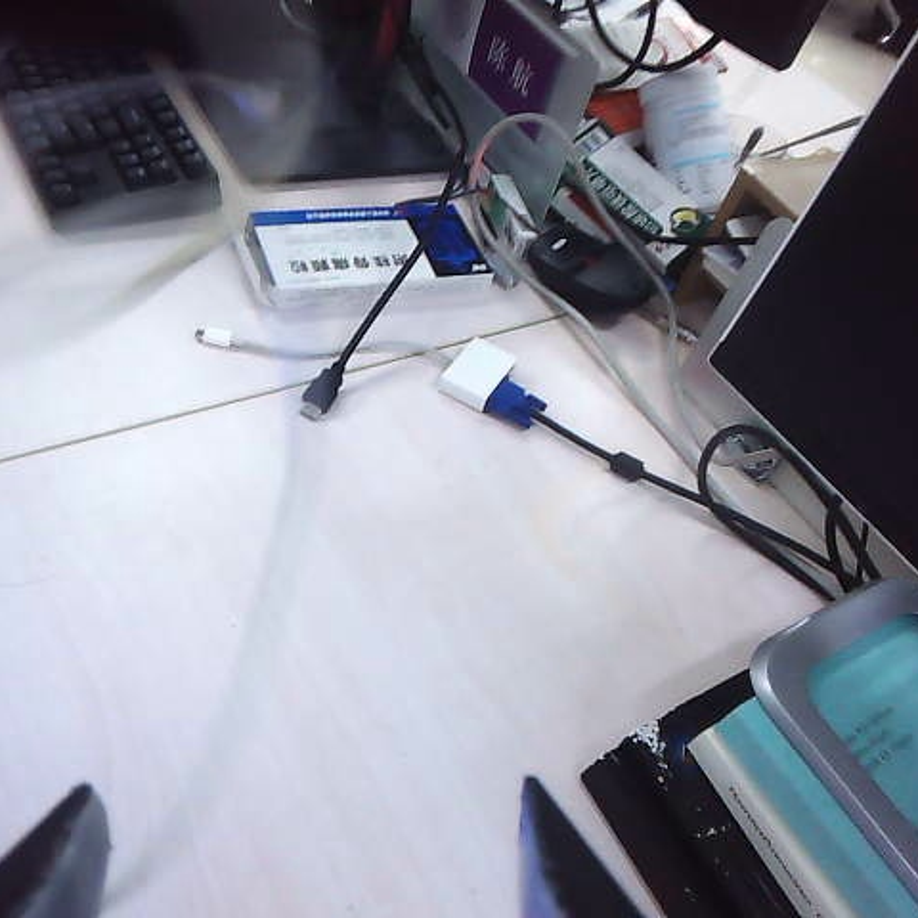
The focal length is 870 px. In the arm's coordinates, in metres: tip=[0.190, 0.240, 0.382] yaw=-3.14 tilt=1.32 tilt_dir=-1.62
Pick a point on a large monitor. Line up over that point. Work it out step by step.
Large monitor: at (861, 349)
Where the gripper would land: below the image
Error right in the image ≈ 0.224 m
Error up in the image ≈ 0.258 m
Image right, in the arm's axes = (cos(yaw), sin(yaw)) = (cos(-3.14), sin(-3.14)) = (-1.000, -0.002)
Image up, in the arm's axes = (-sin(yaw), cos(yaw)) = (0.002, -1.000)
Move = error right × image right + error up × image up = 0.224 × (-1.000, -0.002) + 0.258 × (0.002, -1.000) = (-0.223, -0.258) m
Target = tip + move = (0.190, 0.240) + (-0.223, -0.258) = (-0.033, -0.018) m
Distance to move = √((-0.223)² + (-0.258)²) = 0.341 m
Lined up before the move (within 0.02 m)? 0.341 ≥ 0.02, so no
